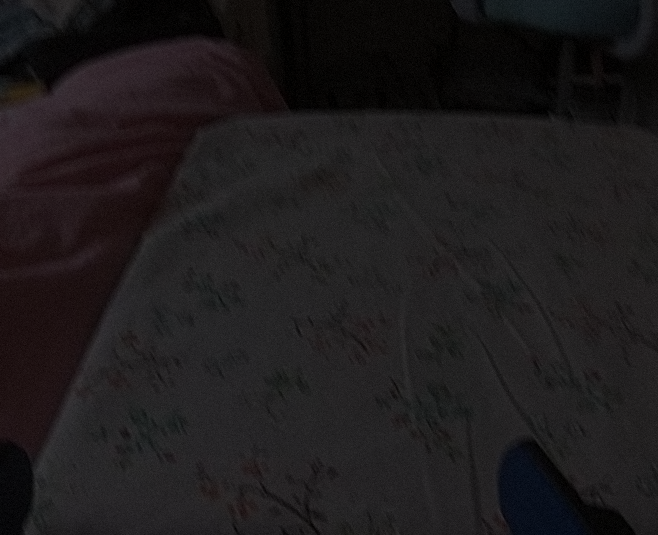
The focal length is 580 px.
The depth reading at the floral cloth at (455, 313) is 0.317 meters.
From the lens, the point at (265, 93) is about 0.732 meters away.
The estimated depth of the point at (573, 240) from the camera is 0.388 meters.
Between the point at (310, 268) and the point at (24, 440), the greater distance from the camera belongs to the point at (310, 268).
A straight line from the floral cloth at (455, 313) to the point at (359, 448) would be 0.112 meters long.
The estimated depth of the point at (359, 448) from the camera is 0.235 meters.
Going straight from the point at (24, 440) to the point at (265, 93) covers 0.584 meters.
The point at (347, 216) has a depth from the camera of 0.418 meters.
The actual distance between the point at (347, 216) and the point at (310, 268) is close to 0.074 meters.
